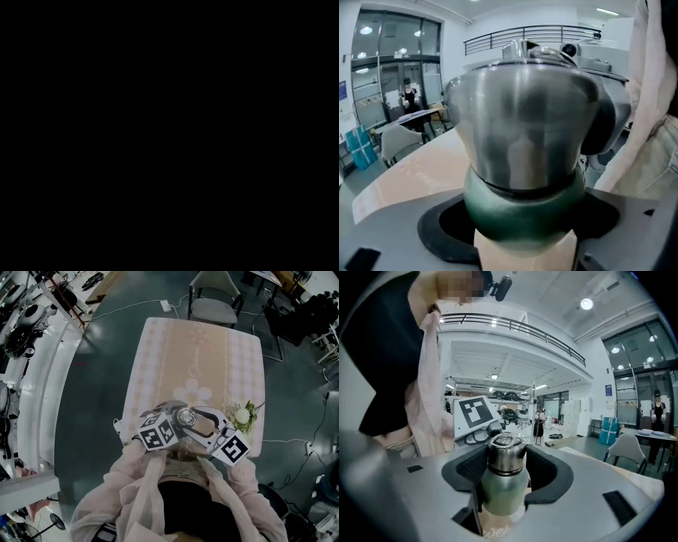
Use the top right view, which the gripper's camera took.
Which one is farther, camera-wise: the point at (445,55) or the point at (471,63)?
point at (471,63)
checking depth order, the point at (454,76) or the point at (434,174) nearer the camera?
point at (434,174)
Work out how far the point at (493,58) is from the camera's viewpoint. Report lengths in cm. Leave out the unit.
411
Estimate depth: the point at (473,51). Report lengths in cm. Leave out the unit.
427
